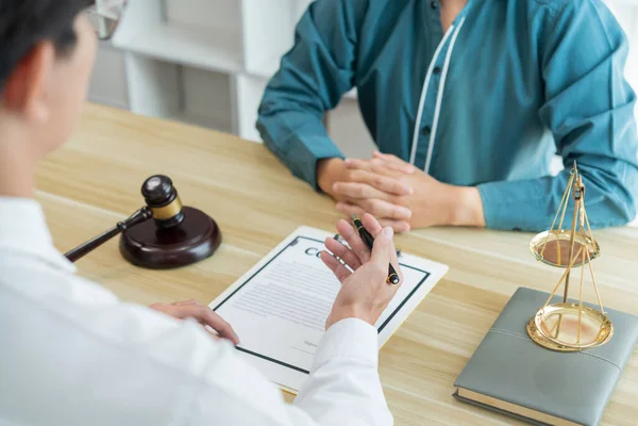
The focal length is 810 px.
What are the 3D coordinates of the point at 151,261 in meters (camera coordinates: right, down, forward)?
(-0.29, 0.08, 1.41)

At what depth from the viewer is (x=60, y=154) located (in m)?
1.83

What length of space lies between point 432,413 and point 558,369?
19cm

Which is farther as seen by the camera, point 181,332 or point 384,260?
point 384,260

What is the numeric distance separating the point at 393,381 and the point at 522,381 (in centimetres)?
18

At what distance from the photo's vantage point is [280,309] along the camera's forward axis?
1281 millimetres

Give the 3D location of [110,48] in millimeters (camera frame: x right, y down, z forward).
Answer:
(-942, -741, 3648)

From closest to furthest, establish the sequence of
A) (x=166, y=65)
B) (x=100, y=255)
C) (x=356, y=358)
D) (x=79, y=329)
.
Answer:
(x=79, y=329) < (x=356, y=358) < (x=100, y=255) < (x=166, y=65)

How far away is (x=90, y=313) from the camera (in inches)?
27.9

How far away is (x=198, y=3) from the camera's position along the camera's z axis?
11.6 feet

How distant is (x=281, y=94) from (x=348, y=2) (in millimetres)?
262

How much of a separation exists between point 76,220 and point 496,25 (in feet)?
3.14

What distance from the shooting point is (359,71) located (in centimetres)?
195

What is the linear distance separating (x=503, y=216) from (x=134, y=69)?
2.42 meters

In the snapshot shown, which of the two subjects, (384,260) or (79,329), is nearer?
(79,329)

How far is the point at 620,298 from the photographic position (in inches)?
51.7

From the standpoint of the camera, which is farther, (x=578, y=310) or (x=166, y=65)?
(x=166, y=65)

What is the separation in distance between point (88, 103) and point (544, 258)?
4.38ft

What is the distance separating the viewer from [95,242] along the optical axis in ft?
4.62

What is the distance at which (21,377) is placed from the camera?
2.26 ft

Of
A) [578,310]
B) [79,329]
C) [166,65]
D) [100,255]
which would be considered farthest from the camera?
[166,65]

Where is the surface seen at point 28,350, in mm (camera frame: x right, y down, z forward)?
(-246, 116, 684)

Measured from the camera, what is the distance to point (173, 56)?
10.8 feet
